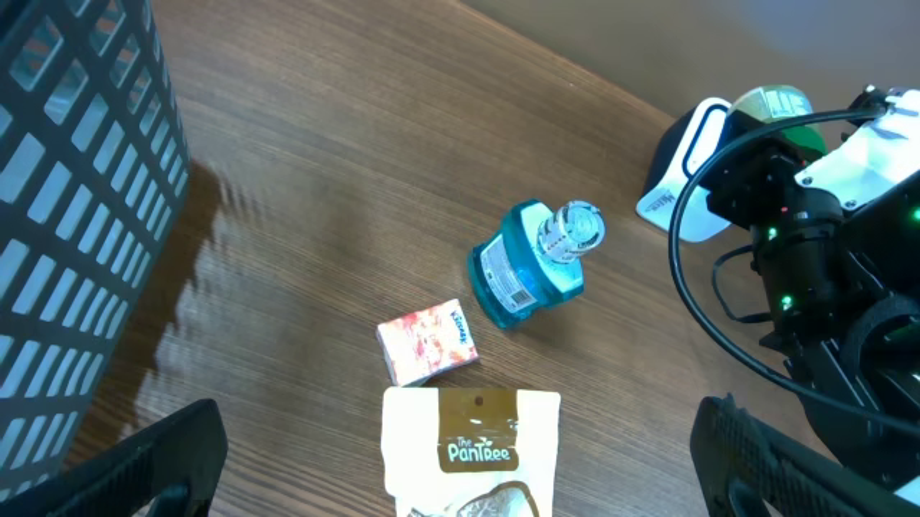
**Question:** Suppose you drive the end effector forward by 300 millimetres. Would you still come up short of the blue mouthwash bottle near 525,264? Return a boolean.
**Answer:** False

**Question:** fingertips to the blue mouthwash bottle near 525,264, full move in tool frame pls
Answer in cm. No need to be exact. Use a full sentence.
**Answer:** You'd move 4 centimetres to the right, 7 centimetres down and 21 centimetres forward.

